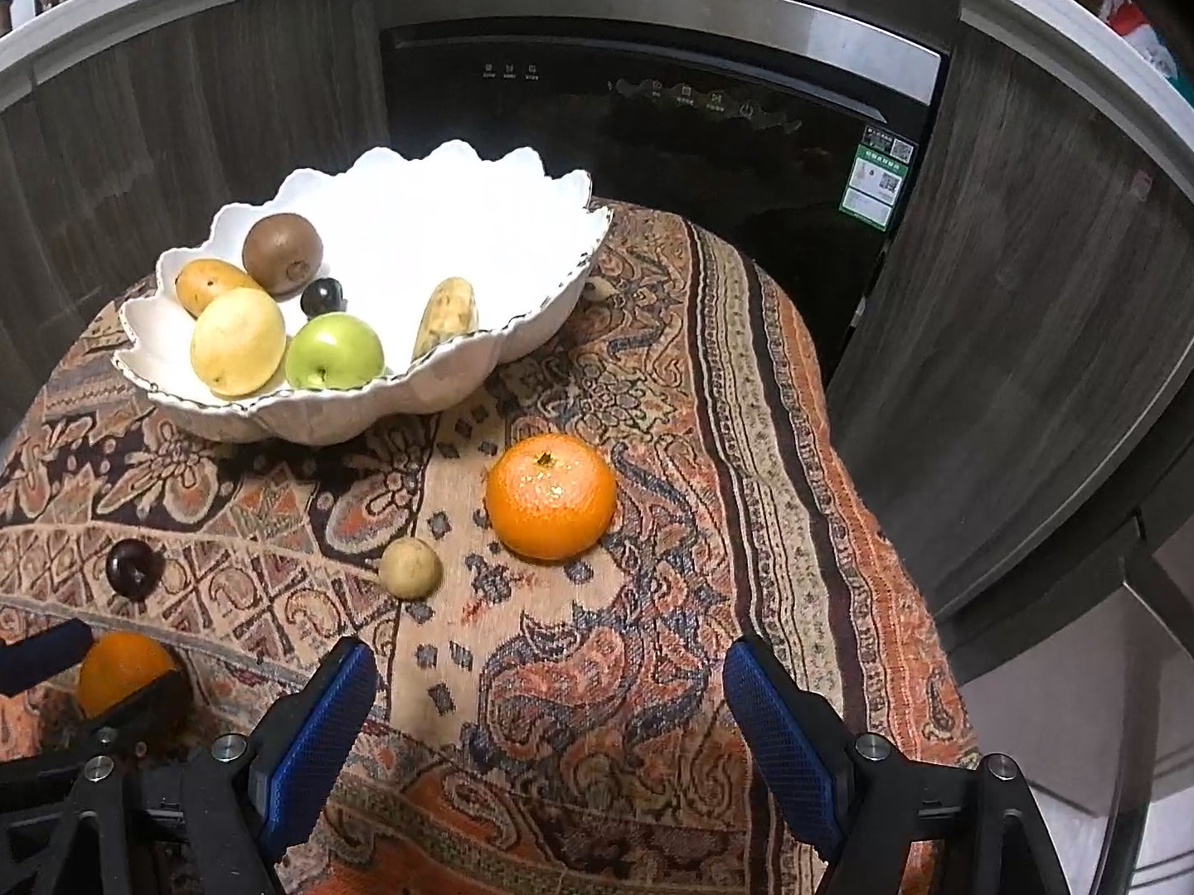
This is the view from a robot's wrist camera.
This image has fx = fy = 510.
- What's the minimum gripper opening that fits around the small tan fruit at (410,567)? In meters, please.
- 0.024m.
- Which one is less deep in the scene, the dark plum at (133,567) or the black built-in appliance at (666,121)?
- The dark plum.
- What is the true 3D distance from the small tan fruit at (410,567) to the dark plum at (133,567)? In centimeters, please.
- 13.7cm.
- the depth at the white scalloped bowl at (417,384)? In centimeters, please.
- 17.7cm.
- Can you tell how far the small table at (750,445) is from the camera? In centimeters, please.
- 23.1cm.
